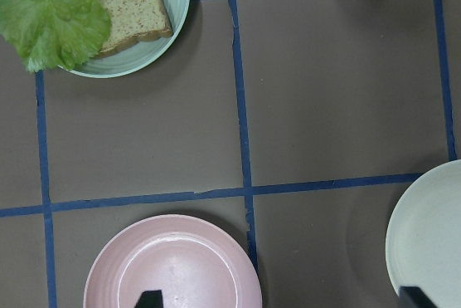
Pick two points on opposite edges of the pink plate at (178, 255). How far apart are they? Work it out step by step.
Real size ≈ 19.8 cm
Edges: (85, 286), (259, 286)
Apparent size = 259 − 85 = 174 px
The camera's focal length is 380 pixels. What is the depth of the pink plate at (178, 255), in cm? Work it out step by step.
Depth = focal length × real size ÷ apparent size = 380 × 19.8 ÷ 174 = 43.2 cm
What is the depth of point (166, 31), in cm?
44.8
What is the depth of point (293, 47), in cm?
46.4
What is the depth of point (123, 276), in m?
0.456
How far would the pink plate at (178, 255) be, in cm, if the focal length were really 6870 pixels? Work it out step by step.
Depth = focal length × real size ÷ apparent size = 6870 × 19.8 ÷ 174 = 781.8 cm
